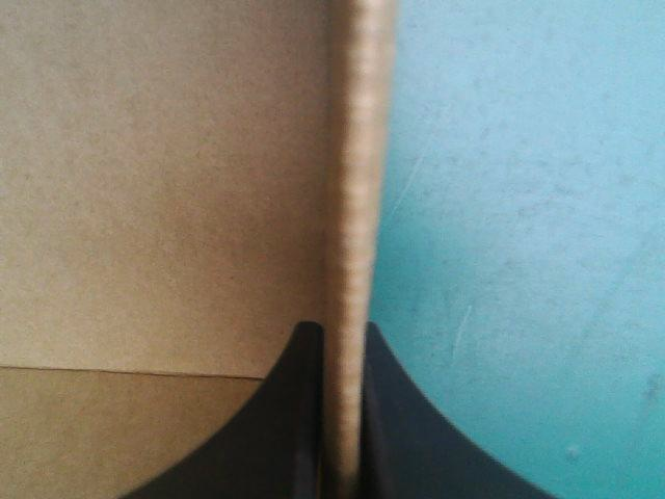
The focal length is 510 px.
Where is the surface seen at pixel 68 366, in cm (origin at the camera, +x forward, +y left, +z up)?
(18.2, 9.2, -5.0)

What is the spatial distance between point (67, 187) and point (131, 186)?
0.02 metres

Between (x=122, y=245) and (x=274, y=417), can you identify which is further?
(x=122, y=245)

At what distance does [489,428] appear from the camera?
0.624ft

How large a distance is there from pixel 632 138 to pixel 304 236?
0.11 metres

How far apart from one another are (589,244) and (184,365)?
0.479ft

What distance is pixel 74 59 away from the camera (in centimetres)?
15.4

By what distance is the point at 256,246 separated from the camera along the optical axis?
0.17 metres

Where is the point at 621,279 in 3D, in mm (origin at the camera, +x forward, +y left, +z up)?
(179, -100, -19)

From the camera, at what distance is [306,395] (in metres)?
0.09

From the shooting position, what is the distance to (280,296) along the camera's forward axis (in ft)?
0.56

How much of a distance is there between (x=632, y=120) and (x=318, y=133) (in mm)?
104

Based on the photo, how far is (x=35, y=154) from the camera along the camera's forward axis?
16.2 cm

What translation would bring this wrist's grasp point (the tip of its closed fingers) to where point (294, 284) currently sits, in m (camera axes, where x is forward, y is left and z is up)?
(0.048, 0.013, 0.013)

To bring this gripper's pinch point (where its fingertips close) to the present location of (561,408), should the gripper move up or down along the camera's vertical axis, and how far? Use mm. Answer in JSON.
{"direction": "down", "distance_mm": 34}

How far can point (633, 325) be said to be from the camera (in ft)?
0.59

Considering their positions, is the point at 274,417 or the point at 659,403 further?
the point at 659,403

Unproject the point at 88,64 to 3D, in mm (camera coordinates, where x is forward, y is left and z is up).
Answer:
(154, 72, 48)

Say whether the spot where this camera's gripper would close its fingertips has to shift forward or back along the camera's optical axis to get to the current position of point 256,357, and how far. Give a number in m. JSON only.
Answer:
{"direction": "forward", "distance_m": 0.055}

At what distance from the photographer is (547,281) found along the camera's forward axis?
0.18 meters

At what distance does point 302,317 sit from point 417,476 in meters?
0.11

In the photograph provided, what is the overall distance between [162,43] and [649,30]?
0.499 feet

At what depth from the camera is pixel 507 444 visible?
0.625 ft

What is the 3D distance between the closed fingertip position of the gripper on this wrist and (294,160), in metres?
0.07
